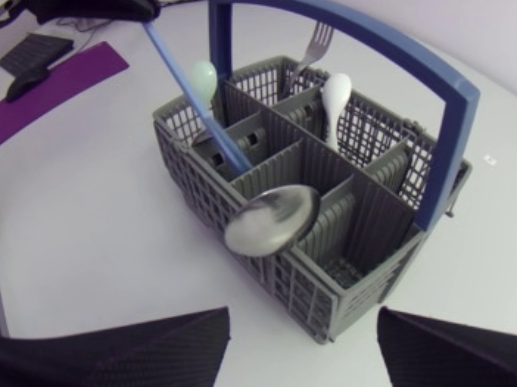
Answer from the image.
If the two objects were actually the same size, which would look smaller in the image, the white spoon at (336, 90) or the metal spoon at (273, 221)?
The white spoon
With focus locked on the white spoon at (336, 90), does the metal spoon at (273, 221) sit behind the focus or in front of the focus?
In front of the focus
